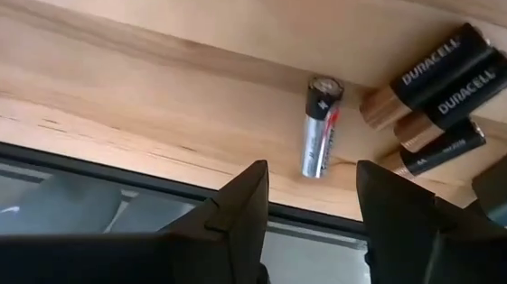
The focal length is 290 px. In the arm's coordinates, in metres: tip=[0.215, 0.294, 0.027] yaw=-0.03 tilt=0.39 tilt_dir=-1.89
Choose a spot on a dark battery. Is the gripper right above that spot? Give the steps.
Dark battery: pixel (461, 139)
Spot straight below the gripper: (322, 131)
Error right in the image ~ 0.056 m
Error up in the image ~ 0.003 m
Image right, in the arm's axes = (cos(yaw), sin(yaw)) = (cos(-0.03), sin(-0.03)) = (1.000, -0.030)
Image up, in the arm's axes = (-sin(yaw), cos(yaw)) = (0.030, 1.000)
Move = error right * image right + error up * image up = 0.056 * (1.000, -0.030) + 0.003 * (0.030, 1.000) = (0.056, 0.001) m
Goal = tip + move = (0.215, 0.294) + (0.056, 0.001) = (0.271, 0.295) m
Length of the move = sqrt(0.056**2 + 0.001**2) = 0.056 m
Lined up (within 0.02 m)? 0.056 >= 0.02, so no
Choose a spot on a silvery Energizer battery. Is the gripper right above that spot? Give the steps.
Silvery Energizer battery: pixel (324, 88)
Spot straight below the gripper: (322, 131)
Error right in the image ~ -0.002 m
Error up in the image ~ 0.019 m
Image right, in the arm's axes = (cos(yaw), sin(yaw)) = (cos(-0.03), sin(-0.03)) = (1.000, -0.030)
Image up, in the arm's axes = (-sin(yaw), cos(yaw)) = (0.030, 1.000)
Move = error right * image right + error up * image up = -0.002 * (1.000, -0.030) + 0.019 * (0.030, 1.000) = (-0.001, 0.019) m
Goal = tip + move = (0.215, 0.294) + (-0.001, 0.019) = (0.214, 0.313) m
Length of the move = sqrt((-0.001)**2 + 0.019**2) = 0.019 m
Lined up (within 0.02 m)? 0.019 < 0.02, so yes
